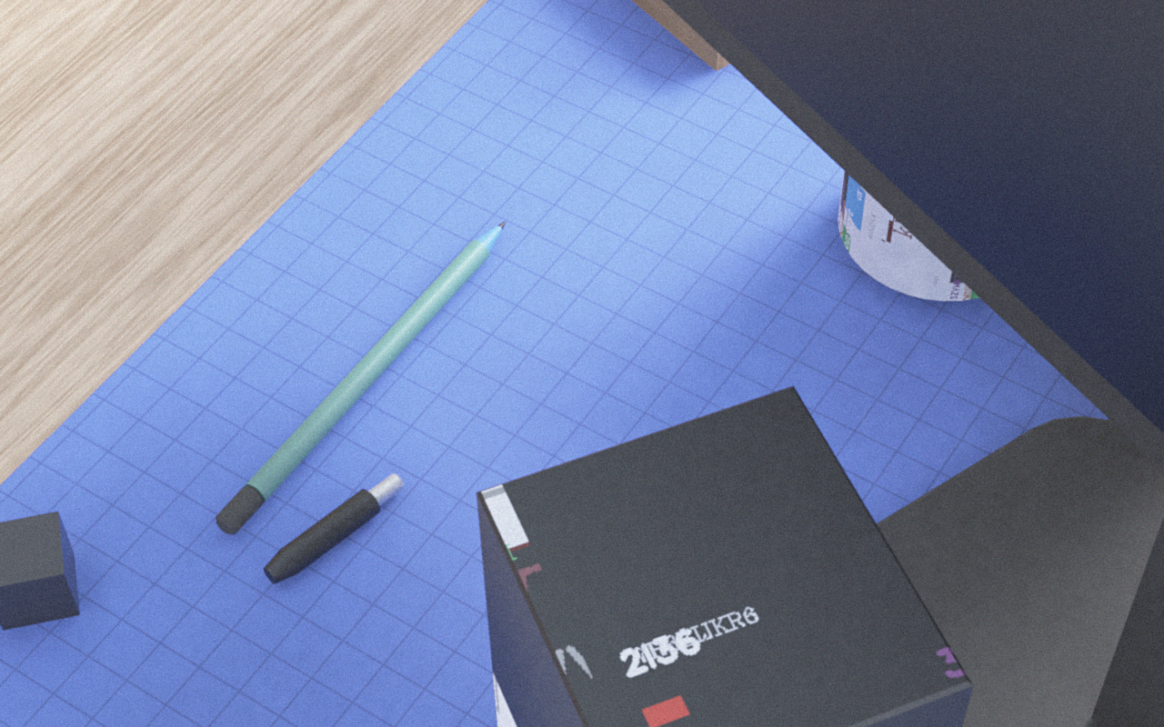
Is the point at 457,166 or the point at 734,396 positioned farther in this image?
the point at 457,166

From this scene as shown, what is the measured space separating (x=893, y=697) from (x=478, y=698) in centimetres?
23.6

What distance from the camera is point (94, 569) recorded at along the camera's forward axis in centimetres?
60.5

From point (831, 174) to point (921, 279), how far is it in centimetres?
6.5

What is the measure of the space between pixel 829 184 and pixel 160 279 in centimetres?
62.0

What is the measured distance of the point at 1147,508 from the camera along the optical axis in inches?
23.66

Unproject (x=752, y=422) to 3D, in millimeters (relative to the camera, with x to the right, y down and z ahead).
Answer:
(32, 11, 395)

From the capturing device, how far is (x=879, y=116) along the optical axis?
1.606ft

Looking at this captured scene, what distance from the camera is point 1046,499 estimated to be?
60.3cm

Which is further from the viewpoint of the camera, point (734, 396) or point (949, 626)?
point (734, 396)

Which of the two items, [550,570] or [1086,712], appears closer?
[550,570]

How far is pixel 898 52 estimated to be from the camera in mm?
470

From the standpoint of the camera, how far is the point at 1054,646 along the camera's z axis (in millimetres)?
573

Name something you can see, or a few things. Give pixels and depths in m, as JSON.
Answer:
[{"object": "pen", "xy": [355, 384], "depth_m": 0.636}]

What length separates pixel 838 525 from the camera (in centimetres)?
38.0

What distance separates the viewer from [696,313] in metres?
0.662

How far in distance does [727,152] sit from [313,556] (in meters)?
0.209

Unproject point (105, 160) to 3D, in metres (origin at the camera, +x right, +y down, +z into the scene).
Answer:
(-0.257, -0.109, 1.125)
